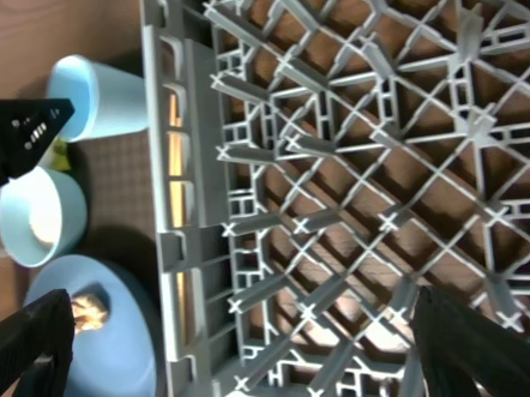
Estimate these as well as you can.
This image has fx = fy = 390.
how far up or down should you move the gripper, in its own frame, to line up on the blue plate seen at (115, 350)? Report lengths in m. Return JSON. Positive means down.
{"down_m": 0.293}

Is the blue plate seen at (115, 350) left or right of the gripper, and by how much? Report lengths in m. Return JSON. Positive means left.
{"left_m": 0.152}

